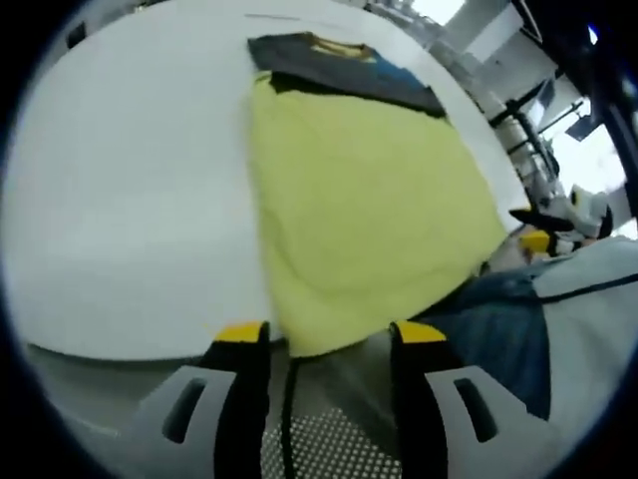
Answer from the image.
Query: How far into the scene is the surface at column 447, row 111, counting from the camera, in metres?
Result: About 0.339 m.
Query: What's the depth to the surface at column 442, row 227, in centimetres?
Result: About 20.4 cm.
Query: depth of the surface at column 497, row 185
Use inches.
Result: About 12.8 in.
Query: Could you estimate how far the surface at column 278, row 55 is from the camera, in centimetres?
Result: About 20.0 cm.
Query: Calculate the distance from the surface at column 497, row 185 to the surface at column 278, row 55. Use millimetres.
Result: About 456 mm.
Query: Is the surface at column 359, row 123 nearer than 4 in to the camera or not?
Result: Nope.
